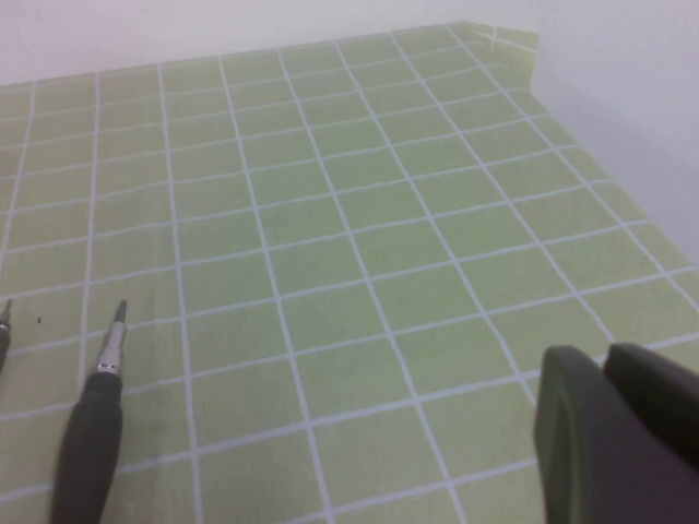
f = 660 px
Operator: Quick one: depth of the spot at pixel (95, 495) (inches)?
Robot: 10.3 in
Operator: Find the distance between the thick screwdriver located at (93, 437) and the camera. (in inches)
Robot: 10.9 in
Operator: In this picture, how far from the camera is the spot at pixel (595, 58) (inches)?
Robot: 23.6 in
Operator: Can you tell how far the spot at pixel (442, 488) is from the camera (inches)?
Robot: 10.3 in
Operator: Quick one: depth of the spot at pixel (653, 60) (inches)?
Robot: 23.9 in
